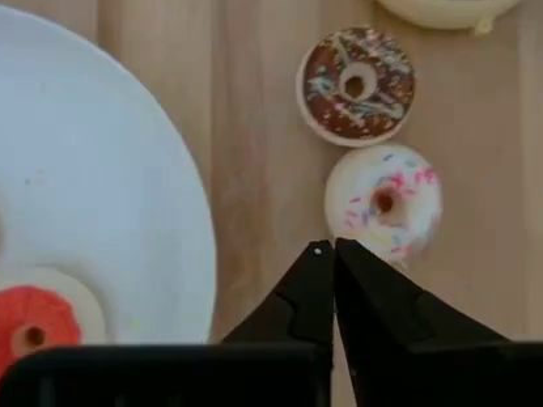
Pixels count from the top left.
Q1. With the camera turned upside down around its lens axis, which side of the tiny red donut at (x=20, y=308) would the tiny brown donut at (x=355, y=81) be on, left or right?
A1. left

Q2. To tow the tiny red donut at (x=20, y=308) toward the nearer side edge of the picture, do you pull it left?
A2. yes

